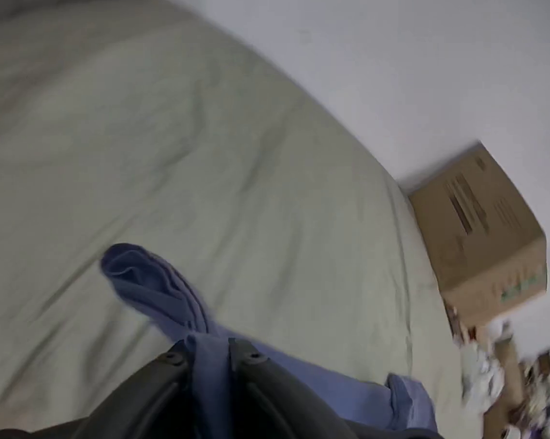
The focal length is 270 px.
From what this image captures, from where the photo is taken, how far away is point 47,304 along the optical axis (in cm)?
14.6

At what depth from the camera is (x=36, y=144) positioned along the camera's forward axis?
0.19 meters

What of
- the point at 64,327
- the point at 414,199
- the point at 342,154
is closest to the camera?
the point at 64,327

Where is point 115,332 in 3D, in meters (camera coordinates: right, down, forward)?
(-0.120, 0.089, 0.175)

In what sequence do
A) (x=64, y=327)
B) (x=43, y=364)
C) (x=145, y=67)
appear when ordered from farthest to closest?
1. (x=145, y=67)
2. (x=64, y=327)
3. (x=43, y=364)

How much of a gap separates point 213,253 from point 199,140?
0.18 meters

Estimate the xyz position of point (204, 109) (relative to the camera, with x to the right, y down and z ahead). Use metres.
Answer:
(-0.112, -0.186, 0.427)

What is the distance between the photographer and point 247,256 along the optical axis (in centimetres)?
32.2

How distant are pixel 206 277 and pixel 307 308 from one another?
15.2 centimetres

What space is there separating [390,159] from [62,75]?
1.30 metres

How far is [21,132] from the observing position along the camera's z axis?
0.19 metres

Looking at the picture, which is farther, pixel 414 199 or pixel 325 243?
pixel 414 199

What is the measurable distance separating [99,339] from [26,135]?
0.22 m

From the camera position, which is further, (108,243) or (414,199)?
(414,199)

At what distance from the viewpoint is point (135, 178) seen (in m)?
0.26

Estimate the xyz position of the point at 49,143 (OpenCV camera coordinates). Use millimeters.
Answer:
(-222, -82, 205)

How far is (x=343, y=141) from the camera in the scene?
93.2cm

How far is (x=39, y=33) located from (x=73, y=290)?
429mm

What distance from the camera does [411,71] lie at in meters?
0.94

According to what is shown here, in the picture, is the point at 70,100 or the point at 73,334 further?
the point at 70,100

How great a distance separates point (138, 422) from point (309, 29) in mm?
1123

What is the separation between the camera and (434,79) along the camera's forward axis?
0.95m

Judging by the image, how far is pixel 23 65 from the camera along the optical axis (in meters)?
0.21
